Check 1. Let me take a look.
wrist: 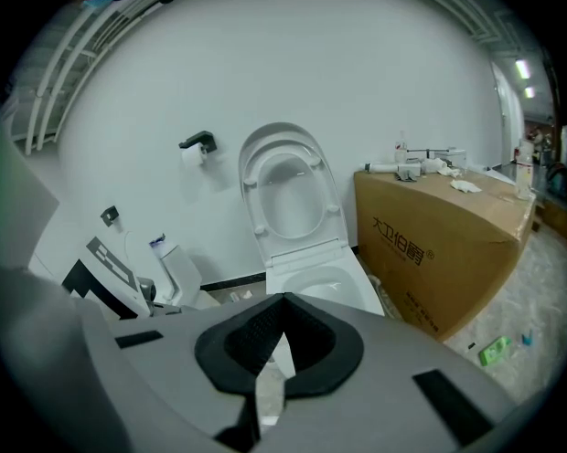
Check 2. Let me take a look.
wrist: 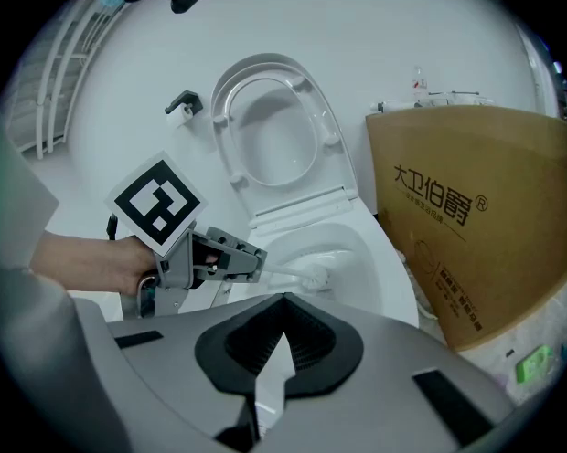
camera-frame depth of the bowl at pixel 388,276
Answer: The bowl at pixel 388,276 appears at a camera distance of 18.4 cm.
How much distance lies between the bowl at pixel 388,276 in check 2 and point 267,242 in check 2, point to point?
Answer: Point 267,242 in check 2 lies at a distance from the bowl at pixel 388,276 in check 2 of about 31.3 cm.
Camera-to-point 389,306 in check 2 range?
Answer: Along the camera's viewing axis, point 389,306 in check 2 is 14.9 cm out.
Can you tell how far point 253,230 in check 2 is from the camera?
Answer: The camera sees point 253,230 in check 2 at a depth of 48.6 cm.
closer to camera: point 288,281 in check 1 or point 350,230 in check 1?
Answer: Measured from the camera, the closer of point 288,281 in check 1 and point 350,230 in check 1 is point 288,281 in check 1.
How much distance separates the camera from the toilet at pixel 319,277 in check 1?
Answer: Measured from the camera, the toilet at pixel 319,277 in check 1 is 56.5 cm away.
